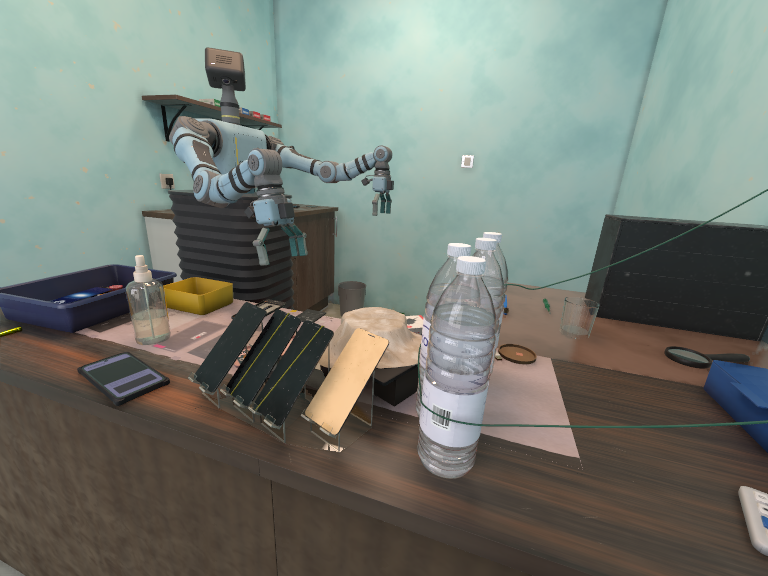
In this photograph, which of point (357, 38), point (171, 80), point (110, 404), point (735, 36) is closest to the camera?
point (110, 404)

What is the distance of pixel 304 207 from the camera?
8.485ft

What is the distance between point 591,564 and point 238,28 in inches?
121.83

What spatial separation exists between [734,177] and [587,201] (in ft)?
3.881

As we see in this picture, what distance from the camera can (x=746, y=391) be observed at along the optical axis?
0.548 meters

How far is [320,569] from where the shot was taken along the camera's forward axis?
1.663 ft

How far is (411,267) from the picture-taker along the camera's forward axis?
2.801 metres

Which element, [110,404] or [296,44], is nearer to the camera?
[110,404]

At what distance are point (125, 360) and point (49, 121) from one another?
4.868 feet

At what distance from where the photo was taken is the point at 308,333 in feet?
1.696

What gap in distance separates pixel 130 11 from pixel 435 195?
6.593ft

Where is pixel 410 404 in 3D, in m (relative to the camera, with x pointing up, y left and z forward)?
(-0.201, -0.046, 0.574)

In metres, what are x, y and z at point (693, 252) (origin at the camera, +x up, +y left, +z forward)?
(0.096, -0.840, 0.903)

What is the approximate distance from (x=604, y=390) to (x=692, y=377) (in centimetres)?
23.9

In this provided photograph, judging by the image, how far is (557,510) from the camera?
1.307 feet

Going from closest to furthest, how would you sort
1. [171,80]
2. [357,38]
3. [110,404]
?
[110,404] < [171,80] < [357,38]

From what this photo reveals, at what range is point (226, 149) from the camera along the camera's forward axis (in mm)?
1152

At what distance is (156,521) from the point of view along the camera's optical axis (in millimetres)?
626

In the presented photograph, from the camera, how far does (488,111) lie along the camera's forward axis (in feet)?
7.579

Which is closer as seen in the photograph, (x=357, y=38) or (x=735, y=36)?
(x=735, y=36)

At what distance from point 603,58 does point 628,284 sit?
1.866m

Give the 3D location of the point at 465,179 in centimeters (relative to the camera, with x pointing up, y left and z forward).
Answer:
(80.8, -60.7, 247.8)

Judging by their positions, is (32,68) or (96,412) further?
(32,68)
